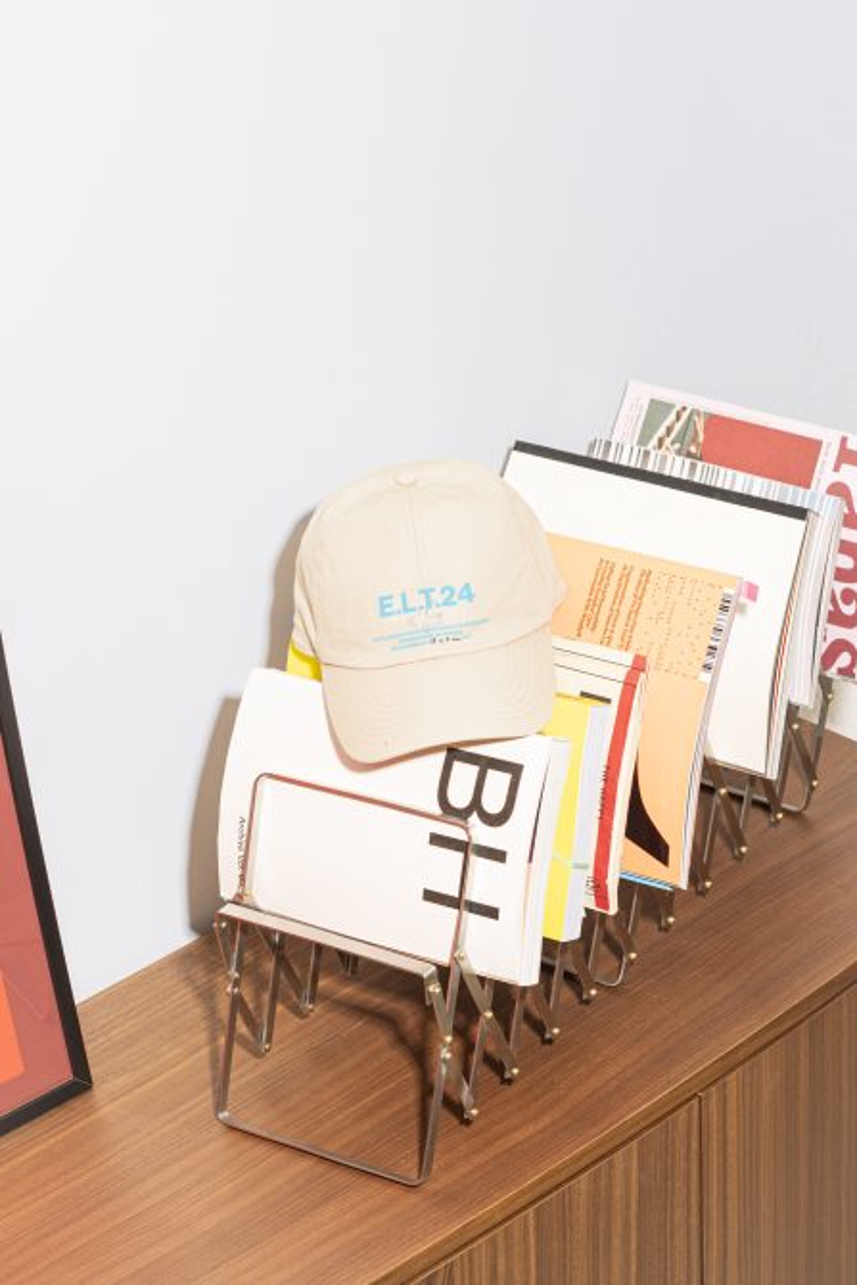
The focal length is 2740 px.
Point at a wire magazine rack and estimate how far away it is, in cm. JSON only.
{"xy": [457, 963], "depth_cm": 173.3}
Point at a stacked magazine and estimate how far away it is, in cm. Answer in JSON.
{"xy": [698, 543], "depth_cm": 194.8}
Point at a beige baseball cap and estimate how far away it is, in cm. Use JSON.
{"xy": [428, 610], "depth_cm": 173.6}
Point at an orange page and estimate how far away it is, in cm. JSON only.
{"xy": [675, 677], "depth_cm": 186.8}
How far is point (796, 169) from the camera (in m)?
2.196
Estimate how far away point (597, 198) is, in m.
2.065
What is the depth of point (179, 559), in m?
1.838
